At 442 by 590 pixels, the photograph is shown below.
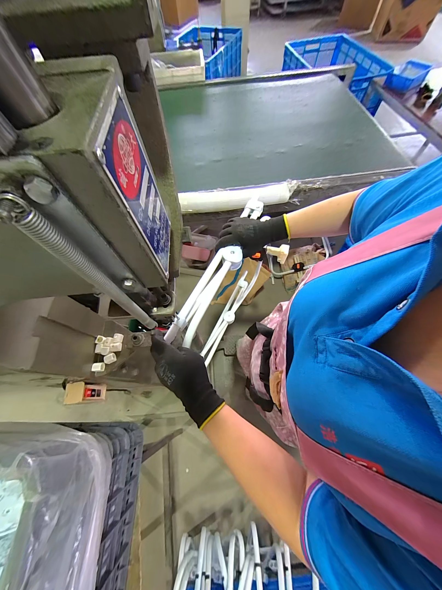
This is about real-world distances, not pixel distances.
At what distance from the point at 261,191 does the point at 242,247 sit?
0.46 meters

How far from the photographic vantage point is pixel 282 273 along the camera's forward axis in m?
1.56

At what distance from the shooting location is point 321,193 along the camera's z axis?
0.84 meters

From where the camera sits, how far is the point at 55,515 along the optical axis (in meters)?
0.29

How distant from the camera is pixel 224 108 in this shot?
1.25 meters

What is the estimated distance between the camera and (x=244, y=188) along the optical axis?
0.82 m

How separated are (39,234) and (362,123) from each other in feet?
4.78

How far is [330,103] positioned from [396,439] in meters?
1.63

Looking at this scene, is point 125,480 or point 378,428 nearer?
point 378,428

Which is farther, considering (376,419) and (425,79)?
(425,79)

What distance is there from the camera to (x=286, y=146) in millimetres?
998

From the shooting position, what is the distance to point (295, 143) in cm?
100.6

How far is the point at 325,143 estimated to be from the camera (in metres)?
0.99

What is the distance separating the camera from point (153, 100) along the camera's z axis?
0.613 feet

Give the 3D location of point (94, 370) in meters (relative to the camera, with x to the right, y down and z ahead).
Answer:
(-0.315, 0.188, 0.495)

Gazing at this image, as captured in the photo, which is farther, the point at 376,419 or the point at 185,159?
the point at 185,159

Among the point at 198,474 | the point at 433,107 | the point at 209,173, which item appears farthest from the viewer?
the point at 433,107

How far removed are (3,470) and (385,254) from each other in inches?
21.96

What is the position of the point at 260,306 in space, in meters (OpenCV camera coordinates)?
(0.322, 0.091, 1.628)

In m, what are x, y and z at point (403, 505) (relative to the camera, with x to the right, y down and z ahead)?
(0.123, 0.142, 0.134)

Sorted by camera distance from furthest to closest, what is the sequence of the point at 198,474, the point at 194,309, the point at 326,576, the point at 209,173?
1. the point at 198,474
2. the point at 209,173
3. the point at 194,309
4. the point at 326,576

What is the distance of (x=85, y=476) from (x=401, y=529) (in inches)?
18.30

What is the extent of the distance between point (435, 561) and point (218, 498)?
134.0 centimetres
